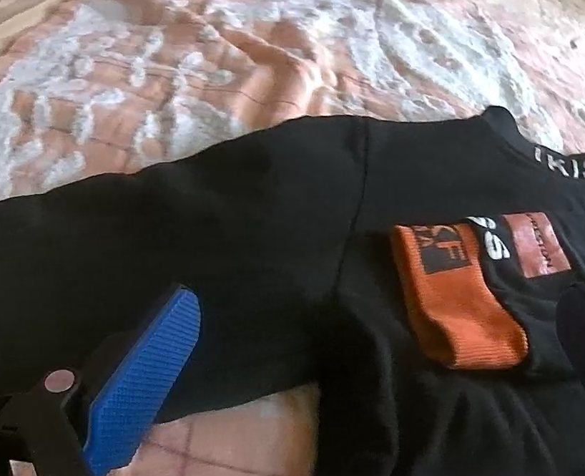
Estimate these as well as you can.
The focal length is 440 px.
<question>How far into the scene is the point at (347, 471), counting from the camera? Measure in metres.</question>
<answer>0.153</answer>
<question>Which is at a greater distance from the camera, the point at (548, 95) or the point at (212, 89)?</question>
<answer>point at (548, 95)</answer>
<question>When you look at this picture and think about how far things are from the camera, which would you say is nearer, the point at (48, 263) or the point at (48, 444)?</question>
<answer>point at (48, 444)</answer>
<question>Depth of the point at (435, 353) from the viewer? Measure in metres.</question>
<answer>0.190</answer>
